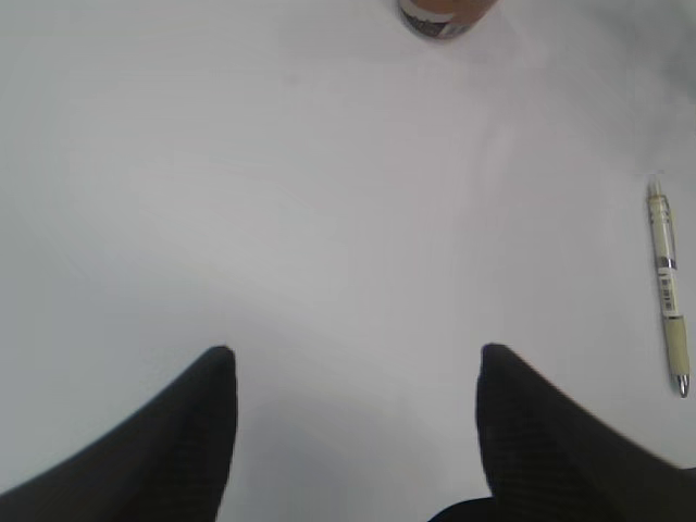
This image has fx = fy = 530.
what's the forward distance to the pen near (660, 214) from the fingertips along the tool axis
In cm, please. 24.1 centimeters from the fingertips.
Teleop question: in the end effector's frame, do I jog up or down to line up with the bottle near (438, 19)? Move up.
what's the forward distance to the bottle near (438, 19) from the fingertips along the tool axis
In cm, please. 23.6 centimeters from the fingertips.
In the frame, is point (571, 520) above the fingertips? No.
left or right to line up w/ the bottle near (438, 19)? Looks like right.
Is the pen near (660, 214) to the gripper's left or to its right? Right.
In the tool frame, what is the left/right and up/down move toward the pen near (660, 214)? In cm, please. Shift 20.3 centimeters to the right and 3.8 centimeters down.
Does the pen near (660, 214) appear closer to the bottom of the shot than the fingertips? No.
